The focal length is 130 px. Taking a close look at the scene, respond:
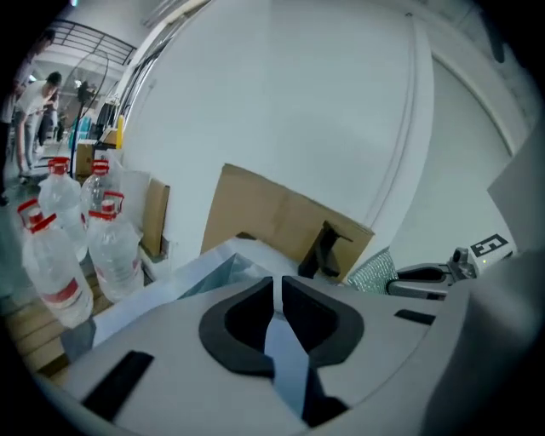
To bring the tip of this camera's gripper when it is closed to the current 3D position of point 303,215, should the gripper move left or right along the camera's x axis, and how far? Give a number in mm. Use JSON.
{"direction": "right", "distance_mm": 88}

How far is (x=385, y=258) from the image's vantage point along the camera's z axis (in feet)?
0.475

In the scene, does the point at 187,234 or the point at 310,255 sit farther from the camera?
the point at 187,234

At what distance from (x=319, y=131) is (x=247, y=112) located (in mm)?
297

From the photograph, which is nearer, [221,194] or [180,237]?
[221,194]

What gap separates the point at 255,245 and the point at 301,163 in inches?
12.36

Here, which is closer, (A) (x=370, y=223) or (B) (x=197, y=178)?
(A) (x=370, y=223)

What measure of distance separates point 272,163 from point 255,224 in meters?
0.224

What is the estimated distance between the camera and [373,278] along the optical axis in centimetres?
13.6

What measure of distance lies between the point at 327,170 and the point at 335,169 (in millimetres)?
29

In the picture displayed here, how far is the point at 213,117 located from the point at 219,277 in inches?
25.25

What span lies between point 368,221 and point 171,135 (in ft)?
3.379

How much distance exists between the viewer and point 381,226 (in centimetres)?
36.9

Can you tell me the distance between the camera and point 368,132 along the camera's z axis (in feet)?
1.123

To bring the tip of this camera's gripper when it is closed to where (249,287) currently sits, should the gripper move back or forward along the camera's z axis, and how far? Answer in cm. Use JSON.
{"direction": "back", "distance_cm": 2.4}

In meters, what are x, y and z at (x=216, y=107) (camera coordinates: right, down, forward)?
(-0.263, -0.498, 0.461)

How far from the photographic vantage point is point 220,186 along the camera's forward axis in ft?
1.574

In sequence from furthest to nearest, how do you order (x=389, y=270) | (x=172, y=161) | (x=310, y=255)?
(x=172, y=161), (x=310, y=255), (x=389, y=270)

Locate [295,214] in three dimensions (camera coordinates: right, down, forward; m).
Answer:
(0.072, -0.005, 0.415)

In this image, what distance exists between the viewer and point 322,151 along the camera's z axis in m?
0.392

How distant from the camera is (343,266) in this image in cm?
39.4

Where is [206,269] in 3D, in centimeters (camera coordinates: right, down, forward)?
(-14.0, 11.3, 23.9)

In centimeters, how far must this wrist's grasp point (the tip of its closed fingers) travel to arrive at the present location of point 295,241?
32.4

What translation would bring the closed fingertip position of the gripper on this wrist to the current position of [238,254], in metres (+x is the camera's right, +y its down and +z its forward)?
(-0.102, 0.051, 0.223)

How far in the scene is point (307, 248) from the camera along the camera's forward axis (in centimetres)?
41.6

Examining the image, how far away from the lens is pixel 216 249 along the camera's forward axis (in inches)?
12.28

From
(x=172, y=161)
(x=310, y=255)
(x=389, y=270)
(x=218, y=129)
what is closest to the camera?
(x=389, y=270)
